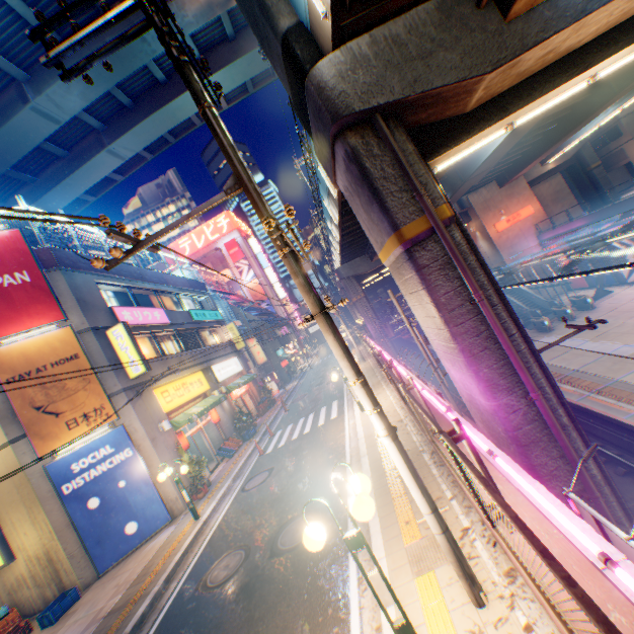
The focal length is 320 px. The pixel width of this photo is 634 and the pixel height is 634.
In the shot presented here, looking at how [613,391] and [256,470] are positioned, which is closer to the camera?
[256,470]

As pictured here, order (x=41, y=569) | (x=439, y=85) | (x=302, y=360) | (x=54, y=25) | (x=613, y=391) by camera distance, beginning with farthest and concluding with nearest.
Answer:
(x=302, y=360), (x=613, y=391), (x=41, y=569), (x=439, y=85), (x=54, y=25)

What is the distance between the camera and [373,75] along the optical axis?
23.7 feet

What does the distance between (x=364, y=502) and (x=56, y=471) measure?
13.3 metres

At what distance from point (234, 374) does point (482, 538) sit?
75.5 ft

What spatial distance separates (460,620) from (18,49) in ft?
92.9

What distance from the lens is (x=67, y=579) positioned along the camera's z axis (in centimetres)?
1129

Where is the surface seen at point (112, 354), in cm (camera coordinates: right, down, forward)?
(-906, 168, 1435)

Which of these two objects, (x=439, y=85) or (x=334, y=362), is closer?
(x=439, y=85)

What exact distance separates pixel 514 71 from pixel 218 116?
7.45 meters

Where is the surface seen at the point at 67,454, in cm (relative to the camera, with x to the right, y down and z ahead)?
(-925, 508, 1200)

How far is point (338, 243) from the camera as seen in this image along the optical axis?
90.4ft

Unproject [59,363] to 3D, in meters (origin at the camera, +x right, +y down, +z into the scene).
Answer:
(-10.19, 1.82, 12.78)

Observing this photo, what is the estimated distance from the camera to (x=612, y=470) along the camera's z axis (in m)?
13.8

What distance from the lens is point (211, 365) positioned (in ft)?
75.3

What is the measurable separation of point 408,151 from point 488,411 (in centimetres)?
668

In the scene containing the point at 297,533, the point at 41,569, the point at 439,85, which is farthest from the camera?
the point at 41,569

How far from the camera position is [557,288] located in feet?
121

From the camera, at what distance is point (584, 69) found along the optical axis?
822 centimetres

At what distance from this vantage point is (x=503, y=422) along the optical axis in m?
7.76

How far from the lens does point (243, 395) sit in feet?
91.7

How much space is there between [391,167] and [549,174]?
42.5 metres

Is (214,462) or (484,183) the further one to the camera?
(484,183)
